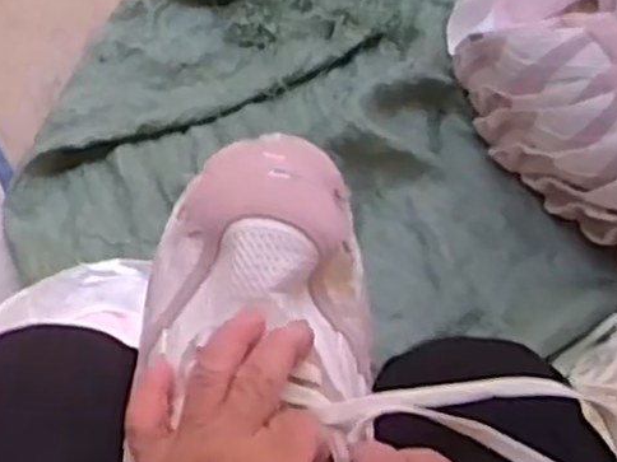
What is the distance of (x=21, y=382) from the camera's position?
0.433m

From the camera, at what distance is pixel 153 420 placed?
36.8 cm

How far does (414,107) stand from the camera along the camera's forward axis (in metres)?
1.055

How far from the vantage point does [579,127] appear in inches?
36.02

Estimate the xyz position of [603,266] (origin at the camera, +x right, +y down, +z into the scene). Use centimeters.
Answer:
(30.7, 3.7, 96.3)

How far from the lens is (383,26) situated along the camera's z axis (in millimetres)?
1094

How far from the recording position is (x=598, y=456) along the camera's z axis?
17.04 inches

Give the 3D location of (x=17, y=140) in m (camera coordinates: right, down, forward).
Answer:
(-0.343, -0.106, 1.044)

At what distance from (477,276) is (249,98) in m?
0.332

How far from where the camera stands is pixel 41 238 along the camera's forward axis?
0.967 m

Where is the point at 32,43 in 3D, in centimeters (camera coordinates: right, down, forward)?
(-34.2, -23.1, 109.5)

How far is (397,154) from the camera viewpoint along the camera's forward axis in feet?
3.258

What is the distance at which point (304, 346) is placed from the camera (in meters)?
0.385
